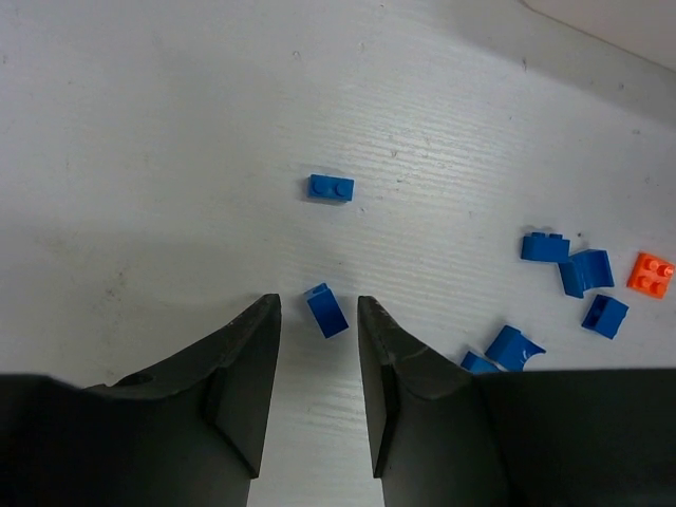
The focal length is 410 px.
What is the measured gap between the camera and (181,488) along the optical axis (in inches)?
2.50

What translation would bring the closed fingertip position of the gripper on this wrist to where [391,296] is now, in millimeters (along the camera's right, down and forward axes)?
(26, -2, 15)

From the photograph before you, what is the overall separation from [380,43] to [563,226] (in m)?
0.10

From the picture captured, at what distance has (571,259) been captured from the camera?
0.17 m

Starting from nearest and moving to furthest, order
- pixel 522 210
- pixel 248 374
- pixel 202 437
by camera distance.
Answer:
pixel 202 437 < pixel 248 374 < pixel 522 210

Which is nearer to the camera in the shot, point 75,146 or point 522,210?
point 75,146

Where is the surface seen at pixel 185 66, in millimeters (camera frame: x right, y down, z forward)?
(-55, -69, 146)

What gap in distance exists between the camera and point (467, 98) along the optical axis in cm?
16.1

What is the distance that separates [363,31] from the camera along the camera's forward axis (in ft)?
0.50

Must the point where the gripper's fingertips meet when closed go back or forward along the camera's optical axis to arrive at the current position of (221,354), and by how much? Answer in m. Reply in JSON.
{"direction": "back", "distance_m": 0.059}

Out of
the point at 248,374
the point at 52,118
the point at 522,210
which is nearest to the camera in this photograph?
the point at 248,374

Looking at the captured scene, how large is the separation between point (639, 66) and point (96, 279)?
0.23m

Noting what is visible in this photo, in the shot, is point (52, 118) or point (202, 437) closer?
point (202, 437)

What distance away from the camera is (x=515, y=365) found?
0.17m

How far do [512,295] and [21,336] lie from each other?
0.19 meters

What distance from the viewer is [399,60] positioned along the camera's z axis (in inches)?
6.14

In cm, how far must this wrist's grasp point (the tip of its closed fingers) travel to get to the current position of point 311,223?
3.1

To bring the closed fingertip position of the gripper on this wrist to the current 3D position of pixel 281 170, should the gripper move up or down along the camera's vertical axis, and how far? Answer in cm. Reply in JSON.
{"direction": "up", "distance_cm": 4.9}

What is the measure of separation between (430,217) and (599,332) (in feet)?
0.28

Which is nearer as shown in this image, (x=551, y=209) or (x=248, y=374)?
(x=248, y=374)

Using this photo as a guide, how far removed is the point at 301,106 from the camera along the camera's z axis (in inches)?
6.01

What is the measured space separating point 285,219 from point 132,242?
0.184ft

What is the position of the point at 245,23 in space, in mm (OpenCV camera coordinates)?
(-34, -85, 147)

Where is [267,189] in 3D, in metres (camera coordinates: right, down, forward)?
(-0.027, -0.026, 0.154)

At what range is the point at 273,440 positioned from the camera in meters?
0.16

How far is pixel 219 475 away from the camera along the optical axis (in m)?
0.08

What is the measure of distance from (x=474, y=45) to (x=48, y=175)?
0.540 feet
